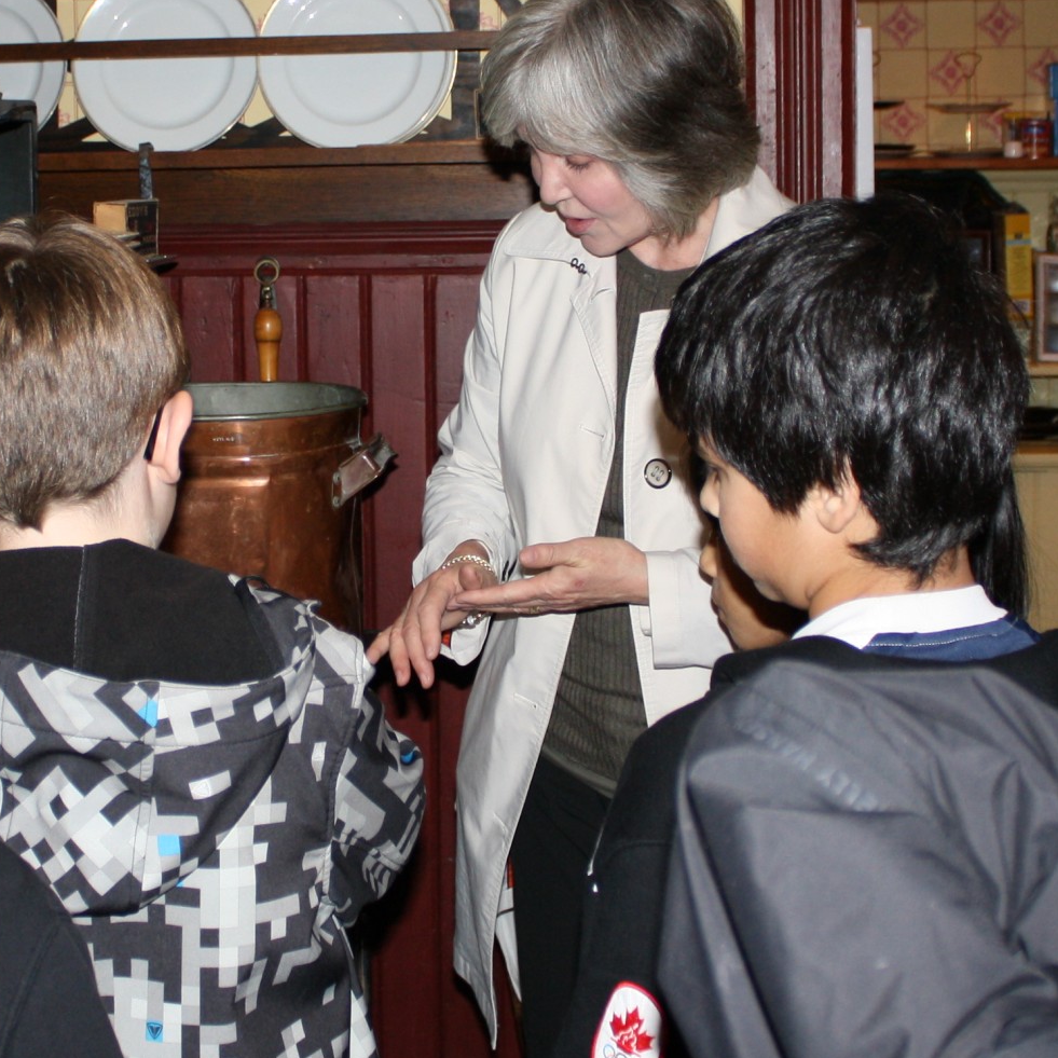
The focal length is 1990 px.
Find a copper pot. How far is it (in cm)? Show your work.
Position in the image: (278, 490)
Endpoints: (241, 385), (347, 631)
Apparent size = √((347 − 241)² + (631 − 385)²) = 268 px
Actual size ≈ 25.1 cm
Distance = focal length × actual size ÷ apparent size = 1990 × 25.1 ÷ 268 = 186.4 cm
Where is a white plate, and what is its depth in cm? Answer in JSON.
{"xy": [356, 76], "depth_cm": 236.7}
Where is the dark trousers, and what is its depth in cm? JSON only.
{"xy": [552, 904], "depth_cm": 173.5}
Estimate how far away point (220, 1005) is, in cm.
120.2
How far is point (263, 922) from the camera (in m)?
1.20
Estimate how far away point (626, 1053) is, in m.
1.08
